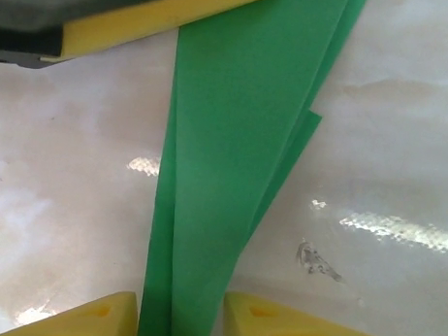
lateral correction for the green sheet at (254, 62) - Right
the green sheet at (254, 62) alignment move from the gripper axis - Right by 20 mm / up by 53 mm
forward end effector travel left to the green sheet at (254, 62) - 34 mm
